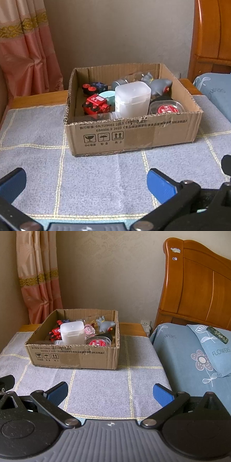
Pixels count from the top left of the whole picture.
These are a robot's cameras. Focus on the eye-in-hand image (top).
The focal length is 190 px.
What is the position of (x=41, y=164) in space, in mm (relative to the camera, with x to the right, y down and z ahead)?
(-136, 90, 330)

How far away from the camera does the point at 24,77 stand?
2.336 ft

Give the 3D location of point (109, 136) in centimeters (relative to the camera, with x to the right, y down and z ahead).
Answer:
(-1.1, 3.5, 33.0)

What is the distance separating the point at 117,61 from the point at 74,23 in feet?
1.021

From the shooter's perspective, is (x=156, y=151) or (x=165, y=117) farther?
(x=156, y=151)

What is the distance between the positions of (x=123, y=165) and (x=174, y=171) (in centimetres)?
9.4

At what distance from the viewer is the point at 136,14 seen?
2.913ft

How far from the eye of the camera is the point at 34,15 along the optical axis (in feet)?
2.077

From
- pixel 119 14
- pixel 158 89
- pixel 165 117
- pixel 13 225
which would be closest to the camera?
pixel 13 225

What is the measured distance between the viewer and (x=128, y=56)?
1.027m

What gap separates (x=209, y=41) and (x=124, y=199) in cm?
81.9

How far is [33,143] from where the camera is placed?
0.368 metres

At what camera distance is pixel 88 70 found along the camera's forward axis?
1.672 feet

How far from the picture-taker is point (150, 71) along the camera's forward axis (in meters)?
0.537

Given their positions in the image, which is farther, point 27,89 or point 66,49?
point 66,49

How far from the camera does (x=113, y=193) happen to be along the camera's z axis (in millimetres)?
292

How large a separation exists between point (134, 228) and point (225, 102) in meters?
0.773

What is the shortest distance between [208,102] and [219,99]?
262 millimetres

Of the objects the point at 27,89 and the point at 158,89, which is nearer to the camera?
the point at 158,89

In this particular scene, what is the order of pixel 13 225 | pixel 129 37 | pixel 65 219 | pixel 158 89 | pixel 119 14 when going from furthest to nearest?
pixel 129 37 > pixel 119 14 > pixel 158 89 > pixel 65 219 > pixel 13 225

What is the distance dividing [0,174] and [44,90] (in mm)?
518

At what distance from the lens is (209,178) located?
1.009 ft

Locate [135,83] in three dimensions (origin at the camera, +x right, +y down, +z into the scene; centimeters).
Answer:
(3.8, -6.1, 36.8)
